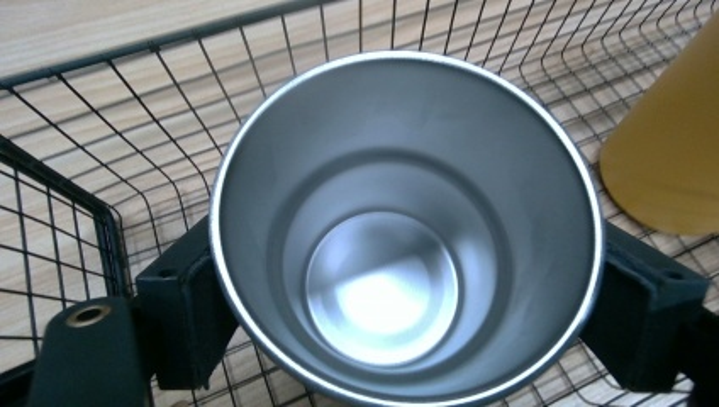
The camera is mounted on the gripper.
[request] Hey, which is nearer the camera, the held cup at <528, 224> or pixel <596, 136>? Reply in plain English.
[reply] Measured from the camera, the closer of the held cup at <528, 224> and pixel <596, 136> is the held cup at <528, 224>.
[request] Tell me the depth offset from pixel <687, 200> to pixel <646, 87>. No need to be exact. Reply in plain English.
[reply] From the camera, pixel <646, 87> is more distant than pixel <687, 200> by 2 in.
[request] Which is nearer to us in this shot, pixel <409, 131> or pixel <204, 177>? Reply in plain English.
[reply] In the comparison between pixel <409, 131> and pixel <204, 177>, the closer to the camera is pixel <409, 131>.
